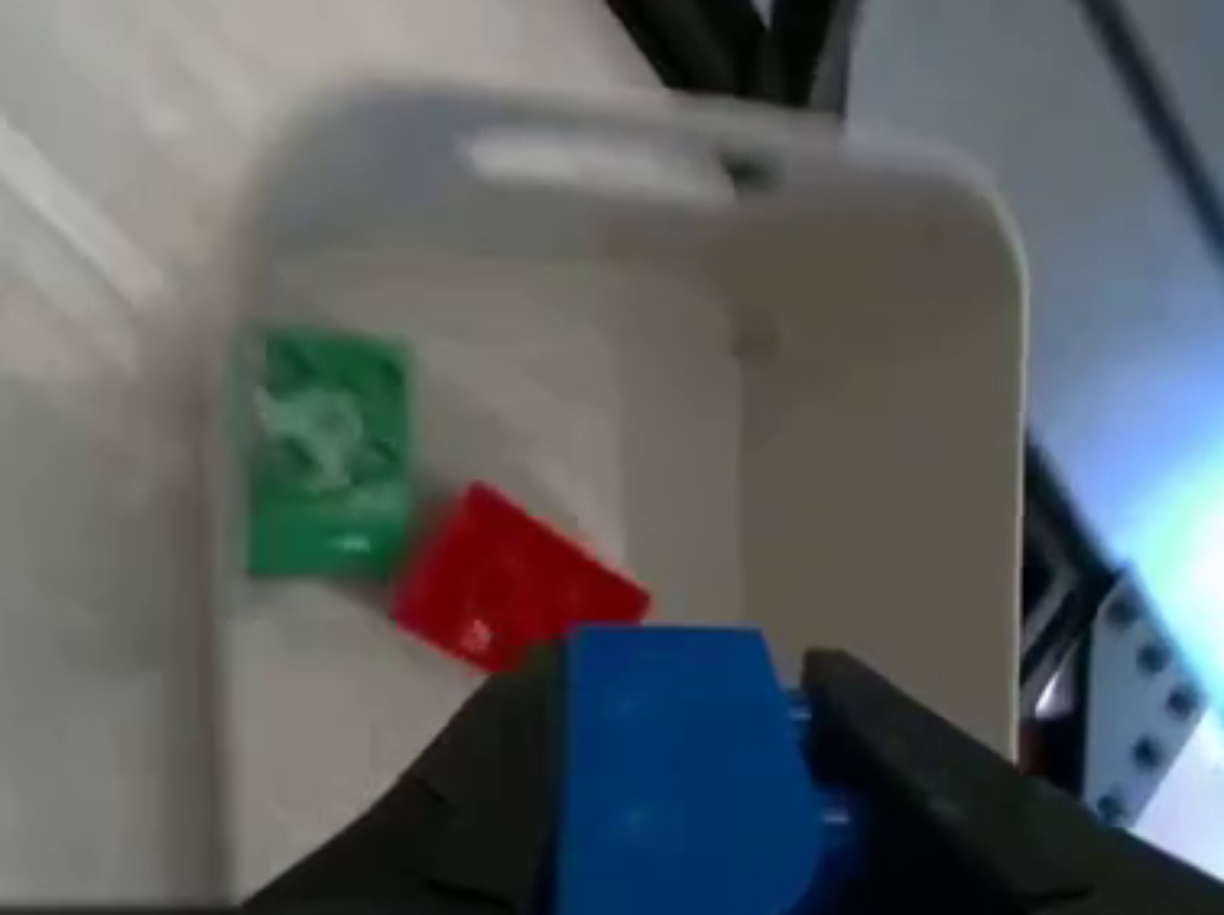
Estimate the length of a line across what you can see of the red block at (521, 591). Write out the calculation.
Real span ≈ 3.3 cm
Edge pixels: (475, 662), (561, 533)
Span in pixels = √((561 - 475)² + (662 - 533)²) = 155 px
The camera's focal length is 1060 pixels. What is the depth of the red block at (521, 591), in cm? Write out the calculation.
Distance from the camera = focal length · real span / span in pixels = 1060 · 3.3 / 155 = 22.6 cm
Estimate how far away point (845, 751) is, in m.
0.085
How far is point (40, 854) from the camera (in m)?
0.202
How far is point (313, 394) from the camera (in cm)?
20.8
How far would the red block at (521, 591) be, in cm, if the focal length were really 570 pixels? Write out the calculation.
Distance from the camera = focal length · real span / span in pixels = 570 · 3.3 / 155 = 12.1 cm
